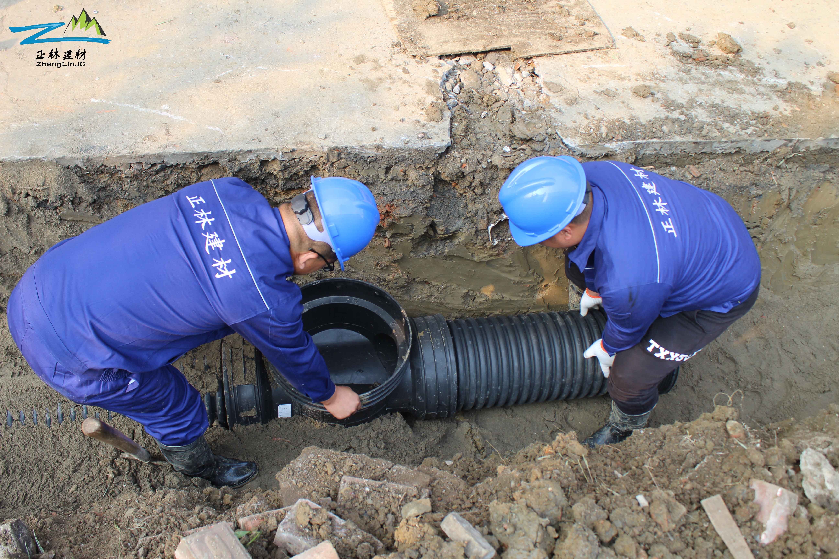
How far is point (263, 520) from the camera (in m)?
1.576
